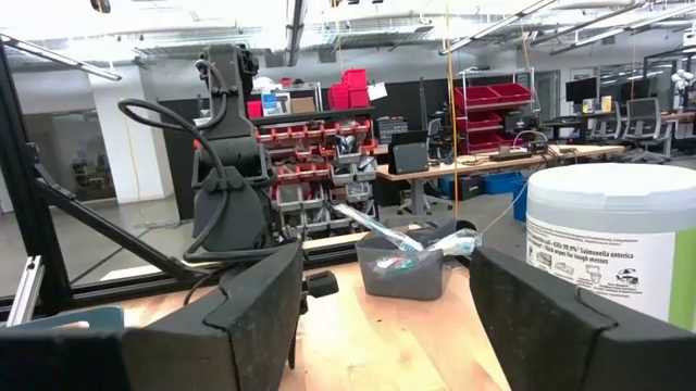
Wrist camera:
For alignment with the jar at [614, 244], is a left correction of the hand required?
No.
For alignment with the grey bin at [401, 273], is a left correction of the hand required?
No.
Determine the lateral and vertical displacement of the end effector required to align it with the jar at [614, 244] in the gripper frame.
15.8 centimetres right / 5.1 centimetres down.
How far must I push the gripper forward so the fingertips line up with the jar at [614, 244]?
10.1 centimetres.
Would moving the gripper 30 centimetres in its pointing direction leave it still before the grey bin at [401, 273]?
Yes.
